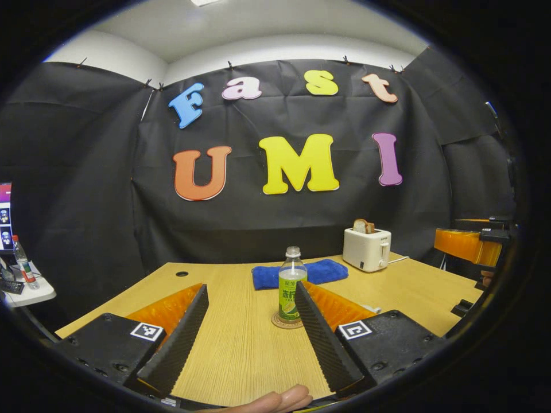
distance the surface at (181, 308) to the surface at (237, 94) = 1008 mm
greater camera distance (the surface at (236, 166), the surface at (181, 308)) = the surface at (236, 166)
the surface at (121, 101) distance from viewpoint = 563 mm
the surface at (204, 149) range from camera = 764 mm
